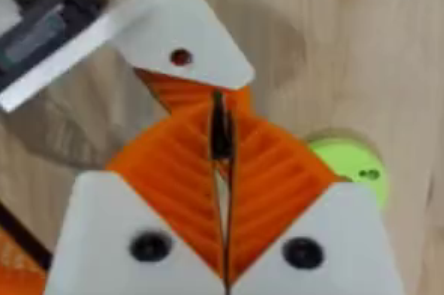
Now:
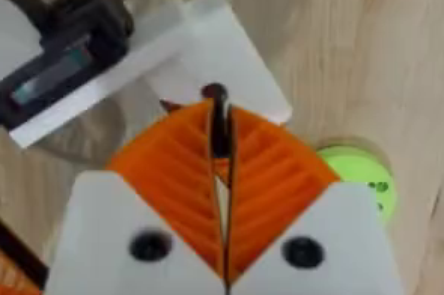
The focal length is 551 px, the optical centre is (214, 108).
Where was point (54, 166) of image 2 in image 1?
[57, 175]
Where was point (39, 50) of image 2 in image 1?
[18, 19]
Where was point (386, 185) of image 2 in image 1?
[377, 173]
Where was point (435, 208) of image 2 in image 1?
[430, 196]
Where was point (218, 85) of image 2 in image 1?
[186, 55]
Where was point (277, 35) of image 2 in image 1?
[260, 34]
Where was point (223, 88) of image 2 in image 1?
[191, 57]
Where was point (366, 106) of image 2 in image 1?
[352, 97]
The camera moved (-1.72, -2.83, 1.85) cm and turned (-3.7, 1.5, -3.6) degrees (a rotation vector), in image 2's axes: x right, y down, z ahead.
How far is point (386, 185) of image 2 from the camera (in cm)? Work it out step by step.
In image 1: (377, 173)
Lens distortion: small
With the camera's turn undone = (377, 173) rotated by (3.7, -1.5, 3.6) degrees = (357, 146)
Parallax in y = 146 - 185 = -39 px
Pixels from centre = 146 - 108 = 38 px
Depth = (focal length * move down - pixels from centre * move ahead) / parallax = (551 * (-2.83) - 38 * 1.85) / (-39) = (-1559.33 - 70.3) / (-39) = -1629.63 / (-39) = 41.8 cm
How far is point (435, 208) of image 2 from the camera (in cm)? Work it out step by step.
In image 1: (430, 196)
Lens distortion: small
With the camera's turn undone = (430, 196) rotated by (3.7, -1.5, 3.6) degrees = (407, 172)
Parallax in y = 172 - 208 = -36 px
Pixels from centre = 172 - 108 = 64 px
Depth = (focal length * move down - pixels from centre * move ahead) / parallax = (551 * (-2.83) - 64 * 1.85) / (-36) = (-1559.33 - 118.4) / (-36) = -1677.73 / (-36) = 46.6 cm
